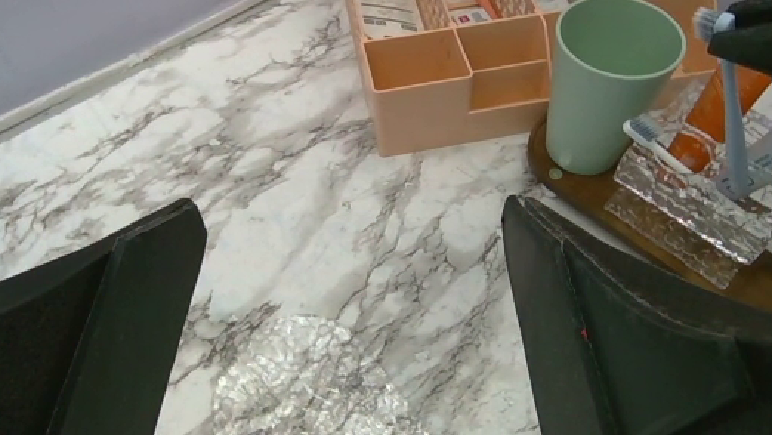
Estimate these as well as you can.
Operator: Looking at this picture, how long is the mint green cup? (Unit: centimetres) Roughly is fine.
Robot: About 13 cm
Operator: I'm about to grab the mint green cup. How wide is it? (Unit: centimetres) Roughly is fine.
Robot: About 8 cm
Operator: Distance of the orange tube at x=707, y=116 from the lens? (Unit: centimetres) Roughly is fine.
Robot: About 40 cm
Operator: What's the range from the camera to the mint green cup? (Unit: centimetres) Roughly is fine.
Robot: About 45 cm
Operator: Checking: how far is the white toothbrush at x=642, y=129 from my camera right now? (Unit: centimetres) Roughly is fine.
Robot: About 39 cm
